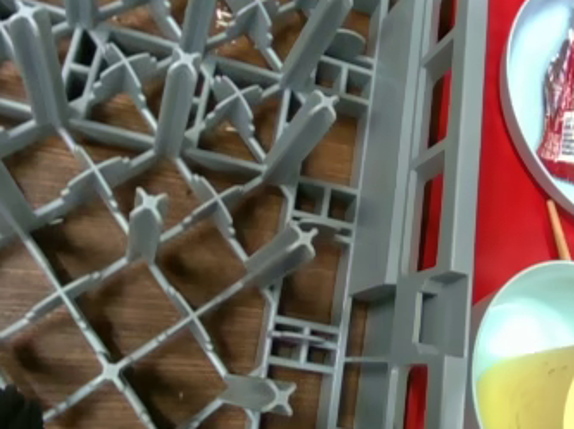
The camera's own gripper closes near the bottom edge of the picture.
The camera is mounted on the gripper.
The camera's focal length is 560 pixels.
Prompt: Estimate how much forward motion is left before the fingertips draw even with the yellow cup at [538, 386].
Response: 10.1 cm.

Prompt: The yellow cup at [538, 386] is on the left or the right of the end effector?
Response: Right.

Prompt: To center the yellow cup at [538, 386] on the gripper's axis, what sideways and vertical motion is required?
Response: Right: 9.0 cm / down: 8.5 cm.

